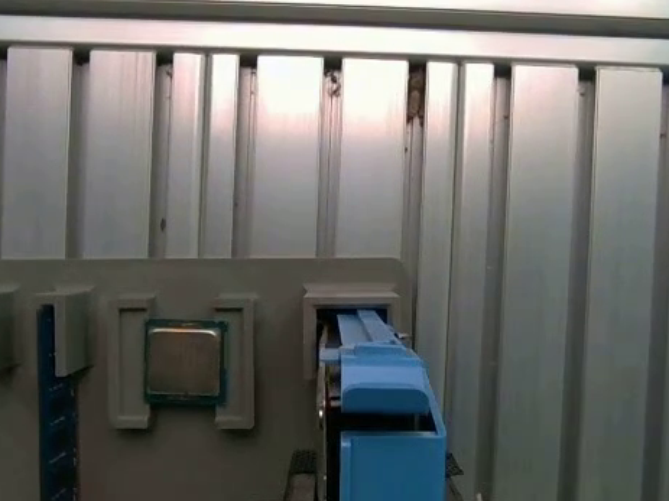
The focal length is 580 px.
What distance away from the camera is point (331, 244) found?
10.72 inches

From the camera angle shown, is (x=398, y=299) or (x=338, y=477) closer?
(x=338, y=477)

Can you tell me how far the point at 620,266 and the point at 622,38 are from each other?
0.11 m

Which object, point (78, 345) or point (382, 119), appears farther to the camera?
point (382, 119)

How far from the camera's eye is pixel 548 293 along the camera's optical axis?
0.890 feet

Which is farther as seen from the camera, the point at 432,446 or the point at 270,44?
the point at 270,44

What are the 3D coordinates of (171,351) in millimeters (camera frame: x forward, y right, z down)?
(250, -72, 44)

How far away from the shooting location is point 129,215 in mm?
273

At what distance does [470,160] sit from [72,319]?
0.635ft

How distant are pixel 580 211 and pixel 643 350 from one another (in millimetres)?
73

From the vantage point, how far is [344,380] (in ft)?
0.39

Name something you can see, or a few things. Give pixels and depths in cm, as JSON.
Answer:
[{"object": "disk", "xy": [387, 469], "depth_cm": 11.1}]

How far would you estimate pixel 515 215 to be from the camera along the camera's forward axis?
0.27m

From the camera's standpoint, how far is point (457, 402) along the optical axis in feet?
0.89

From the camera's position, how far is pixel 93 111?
0.895 feet

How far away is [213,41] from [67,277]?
0.427ft

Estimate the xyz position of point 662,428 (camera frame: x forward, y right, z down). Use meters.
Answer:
(0.271, 0.157, 0.085)

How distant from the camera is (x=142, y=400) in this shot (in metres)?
0.25
